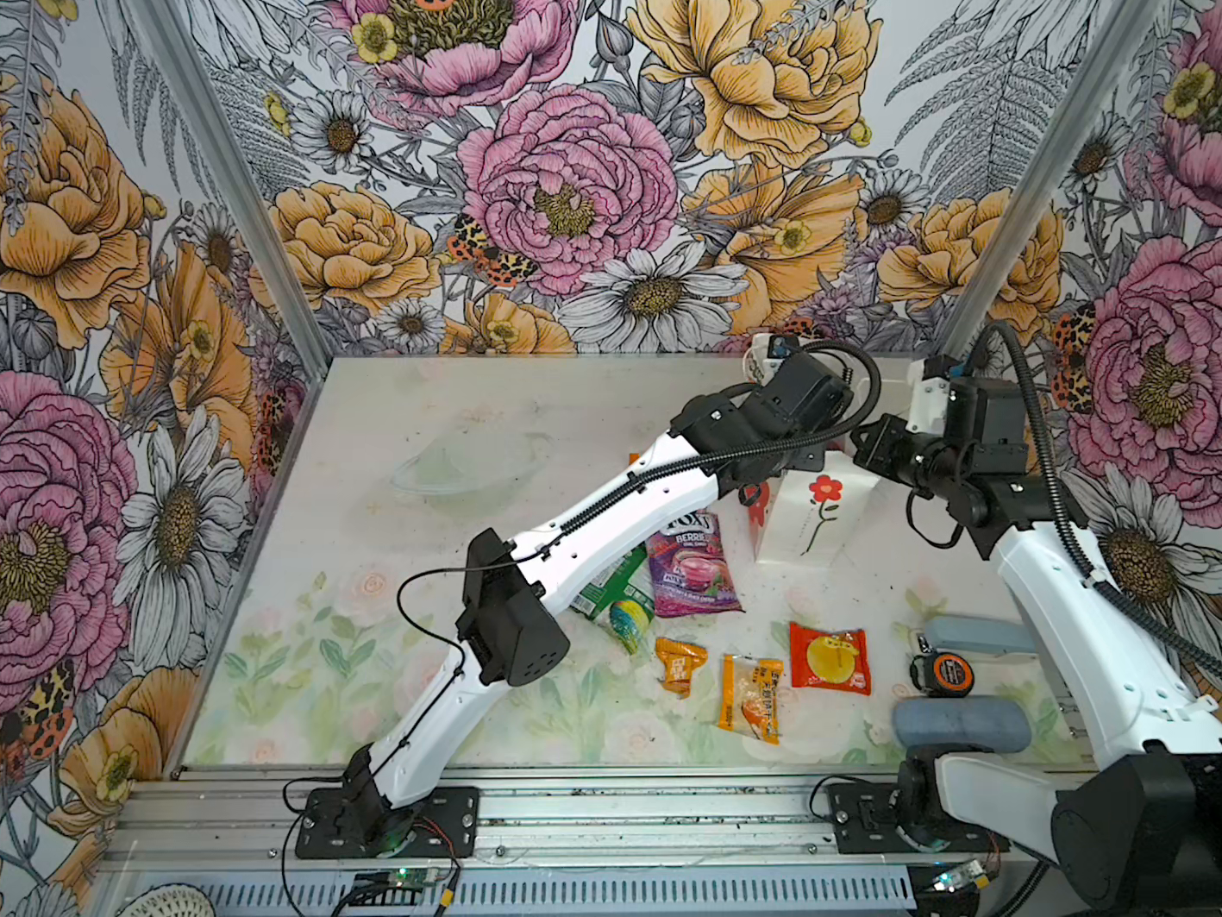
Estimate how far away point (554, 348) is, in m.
1.254
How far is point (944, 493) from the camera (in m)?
0.648
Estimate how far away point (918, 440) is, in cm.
69.5
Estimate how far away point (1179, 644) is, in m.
0.437
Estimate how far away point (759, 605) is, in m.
0.930
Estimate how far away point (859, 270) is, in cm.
113.3
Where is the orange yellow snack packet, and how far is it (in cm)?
(748, 687), 83.6 cm
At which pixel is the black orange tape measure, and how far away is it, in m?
(940, 675), 0.834 m
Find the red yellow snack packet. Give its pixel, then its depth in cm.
(839, 662), 86.1 cm
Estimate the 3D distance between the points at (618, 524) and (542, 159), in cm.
64.7
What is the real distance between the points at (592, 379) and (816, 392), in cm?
66.5
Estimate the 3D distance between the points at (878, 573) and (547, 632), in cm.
62.9
